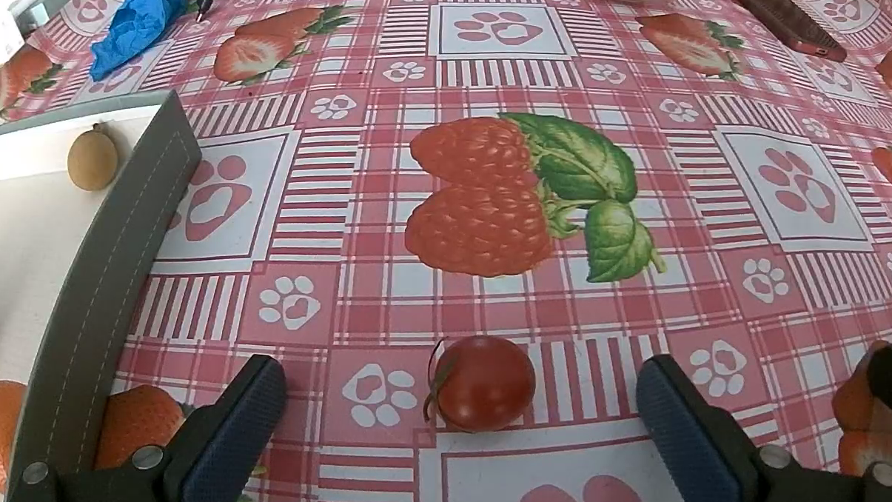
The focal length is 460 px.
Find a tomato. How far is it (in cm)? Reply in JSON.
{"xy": [485, 380], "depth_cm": 9.9}
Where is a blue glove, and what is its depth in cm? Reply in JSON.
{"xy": [152, 7], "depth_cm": 24.5}
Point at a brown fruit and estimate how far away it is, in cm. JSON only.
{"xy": [94, 154], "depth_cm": 14.6}
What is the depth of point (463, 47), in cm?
21.8
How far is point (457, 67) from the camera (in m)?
0.206
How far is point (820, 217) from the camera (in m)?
0.150
